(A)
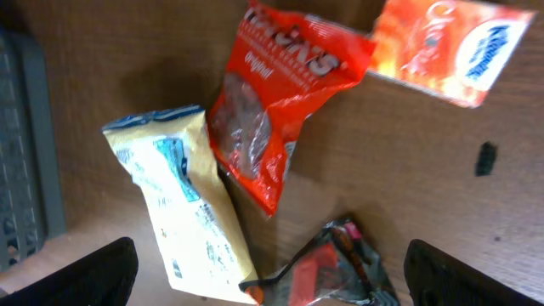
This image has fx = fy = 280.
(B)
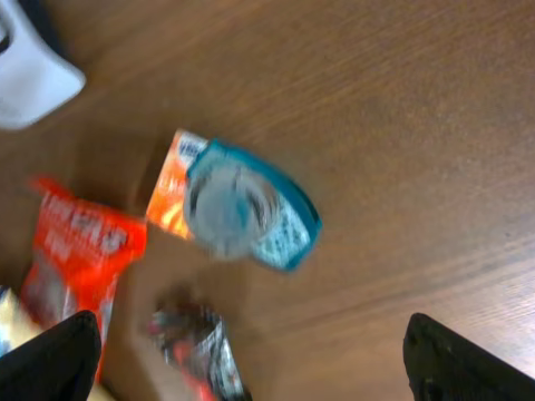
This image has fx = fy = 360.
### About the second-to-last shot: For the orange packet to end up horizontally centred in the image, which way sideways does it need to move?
left

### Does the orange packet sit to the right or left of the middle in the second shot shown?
left

